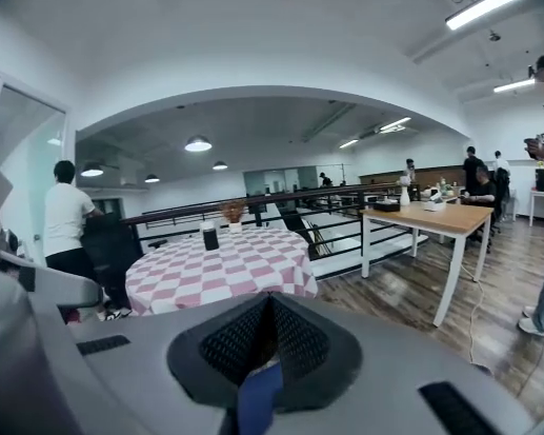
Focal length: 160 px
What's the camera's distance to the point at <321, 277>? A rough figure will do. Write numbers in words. One thousand six hundred seventy-eight millimetres.
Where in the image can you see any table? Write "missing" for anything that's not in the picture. <220, 265>
